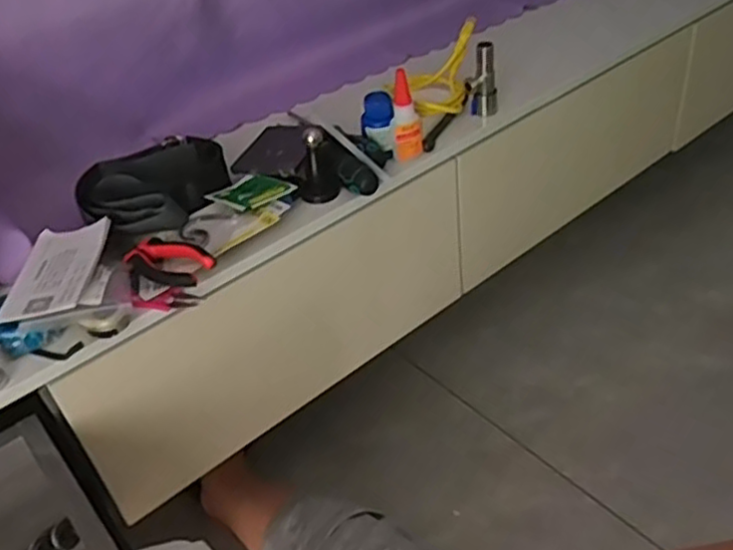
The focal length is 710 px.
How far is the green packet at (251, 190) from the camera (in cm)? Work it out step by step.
Edge pixels: (205, 197), (297, 187)
Physical size ≈ 9.7 cm
Size in the image = sqrt((297 - 205)^2 + (197 - 187)^2) = 93 px
Distance from the camera = focal length * physical size / size in the image = 710 * 9.7 / 93 = 74.1 cm
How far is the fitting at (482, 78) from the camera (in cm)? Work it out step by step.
Edge pixels: (481, 41), (481, 115)
Physical size ≈ 9.0 cm
Size in the image = 115 - 41 = 74 px
Distance from the camera = focal length * physical size / size in the image = 710 * 9.0 / 74 = 86.4 cm
